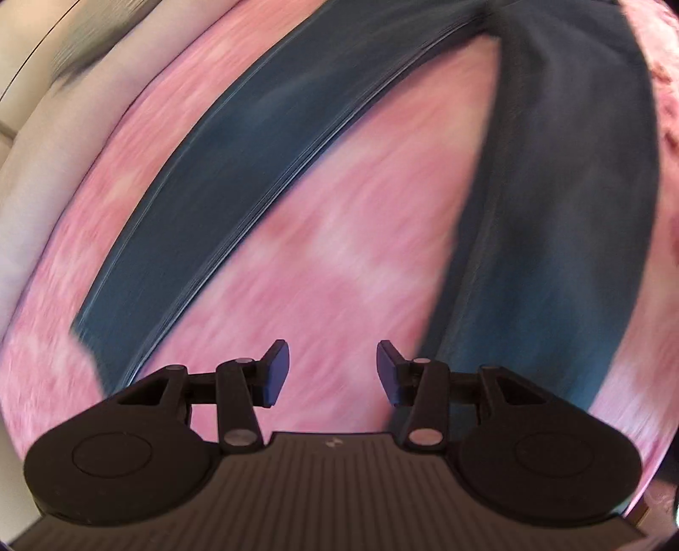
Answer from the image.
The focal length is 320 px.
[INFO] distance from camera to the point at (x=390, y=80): 272 millimeters.
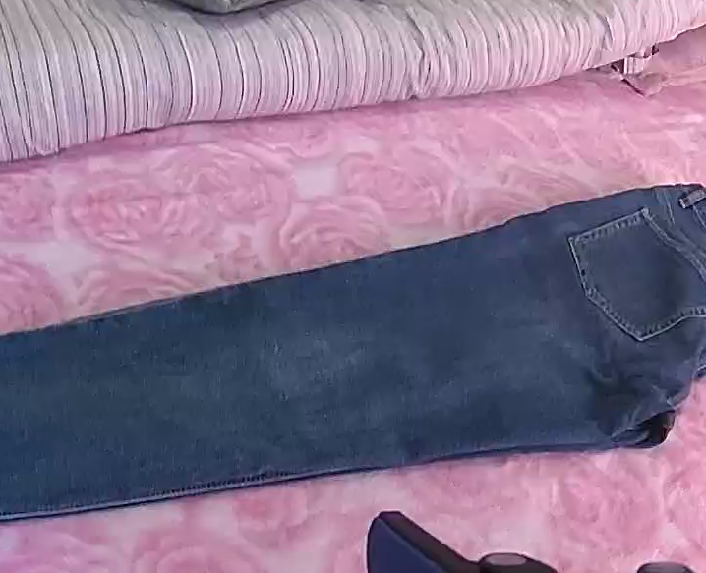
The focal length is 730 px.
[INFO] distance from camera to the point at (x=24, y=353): 514 millimeters.
